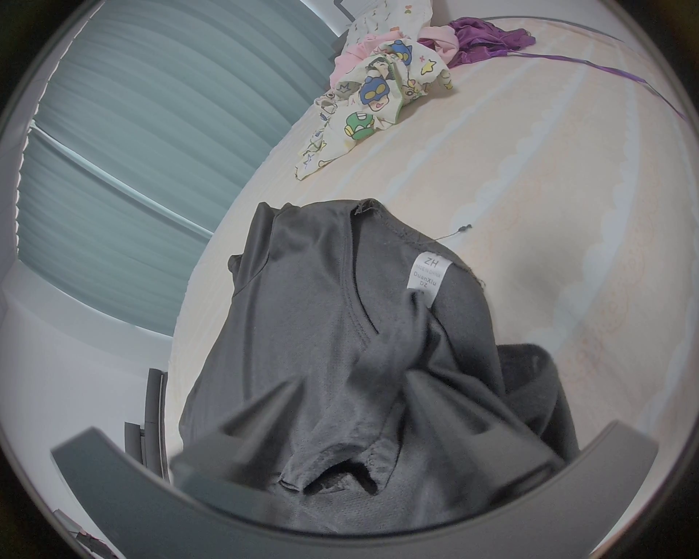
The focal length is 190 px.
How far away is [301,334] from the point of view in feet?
0.495

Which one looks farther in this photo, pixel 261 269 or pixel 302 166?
pixel 302 166

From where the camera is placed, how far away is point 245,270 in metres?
0.268

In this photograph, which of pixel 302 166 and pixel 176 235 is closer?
pixel 302 166

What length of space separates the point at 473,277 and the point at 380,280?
0.058 metres

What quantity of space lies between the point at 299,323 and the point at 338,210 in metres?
0.107

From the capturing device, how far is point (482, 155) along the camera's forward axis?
0.359 ft

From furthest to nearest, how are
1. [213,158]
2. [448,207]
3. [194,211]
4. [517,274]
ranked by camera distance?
[194,211]
[213,158]
[448,207]
[517,274]

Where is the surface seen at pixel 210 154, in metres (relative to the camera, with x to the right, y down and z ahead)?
(-0.973, -0.881, 0.986)

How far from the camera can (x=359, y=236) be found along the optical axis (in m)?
0.151

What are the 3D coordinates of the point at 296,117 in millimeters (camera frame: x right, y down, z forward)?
(-379, -1171, 1077)

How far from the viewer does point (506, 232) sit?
0.284 ft

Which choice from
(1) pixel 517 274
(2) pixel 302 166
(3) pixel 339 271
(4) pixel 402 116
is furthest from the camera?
(2) pixel 302 166

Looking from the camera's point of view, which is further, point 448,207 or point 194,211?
point 194,211

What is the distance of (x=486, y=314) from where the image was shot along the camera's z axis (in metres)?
0.076

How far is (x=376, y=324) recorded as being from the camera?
0.378 feet

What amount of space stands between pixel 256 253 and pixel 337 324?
20.1 cm

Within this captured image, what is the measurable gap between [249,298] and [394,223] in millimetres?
207

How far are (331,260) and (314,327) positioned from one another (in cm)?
5.6

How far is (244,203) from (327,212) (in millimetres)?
622

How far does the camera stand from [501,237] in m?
0.087

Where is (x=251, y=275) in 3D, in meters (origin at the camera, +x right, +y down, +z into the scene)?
(-0.143, -0.006, 0.258)

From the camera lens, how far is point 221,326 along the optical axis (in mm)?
295
